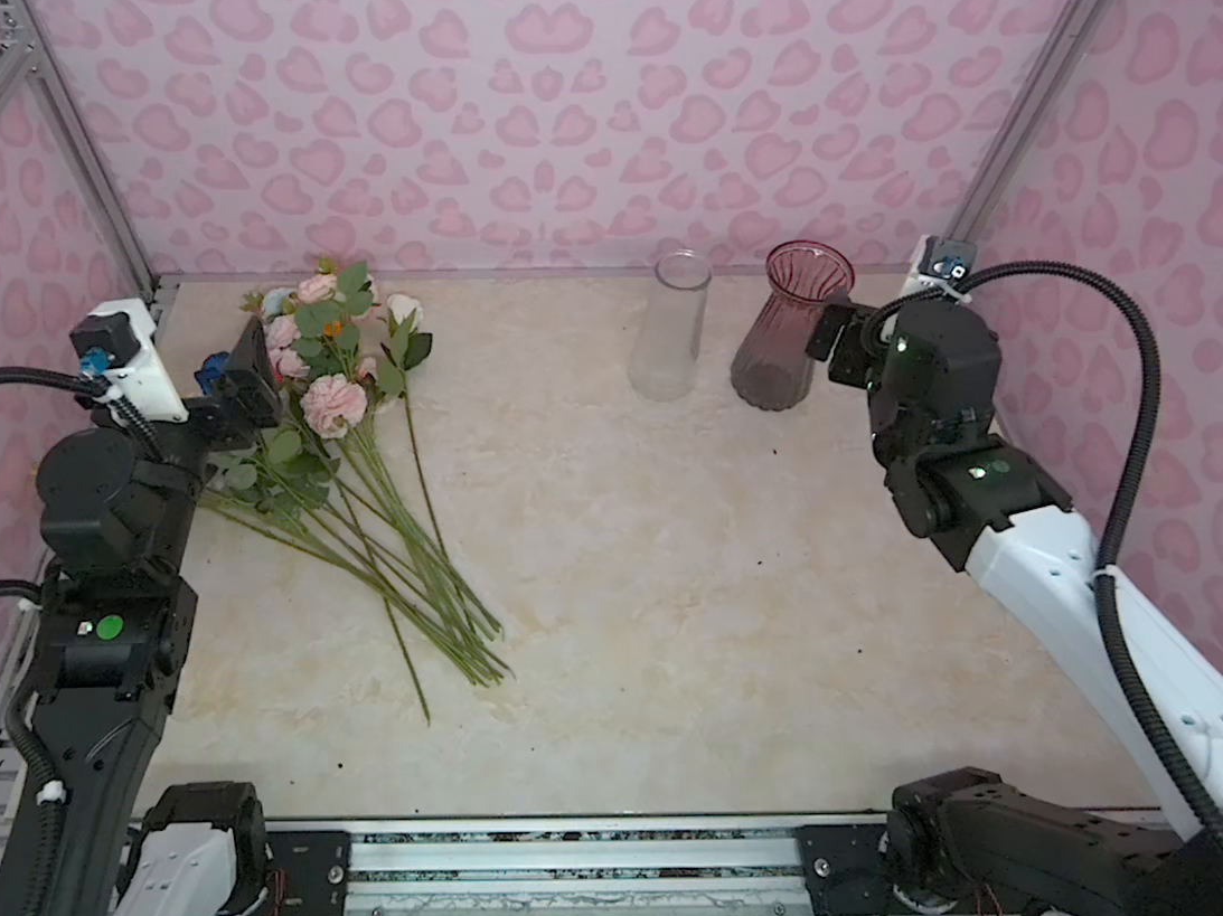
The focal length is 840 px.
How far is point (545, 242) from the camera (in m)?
1.23
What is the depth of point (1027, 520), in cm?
52.8
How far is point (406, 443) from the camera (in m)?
1.04
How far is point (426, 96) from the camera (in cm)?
104.5
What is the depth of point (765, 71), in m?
1.03
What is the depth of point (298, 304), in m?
1.09
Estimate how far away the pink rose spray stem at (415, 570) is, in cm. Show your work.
Opposite edges: (324, 463), (506, 677)
Real size ≈ 32.6 cm
Size in the image = sqrt((506 - 324)^2 + (677 - 463)^2) = 281 px
Distance from the camera = focal length * real size / size in the image = 840 * 32.6 / 281 = 97.5 cm
